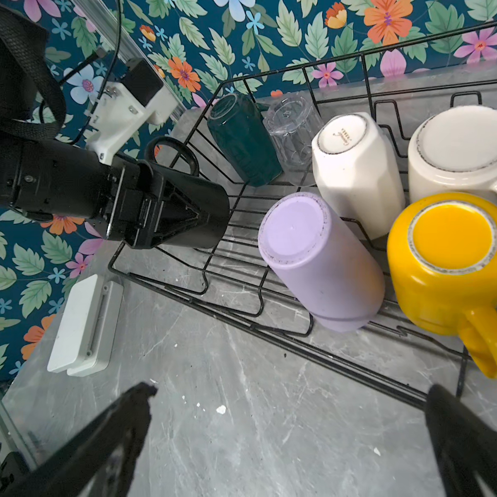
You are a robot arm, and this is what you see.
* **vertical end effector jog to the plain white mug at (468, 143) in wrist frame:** 2.0 inches up
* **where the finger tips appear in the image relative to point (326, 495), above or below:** above
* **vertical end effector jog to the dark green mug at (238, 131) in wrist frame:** 1.6 inches up
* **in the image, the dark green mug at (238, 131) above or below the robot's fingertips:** above
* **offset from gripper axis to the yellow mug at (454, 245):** 4.4 inches right; 0.1 inches up
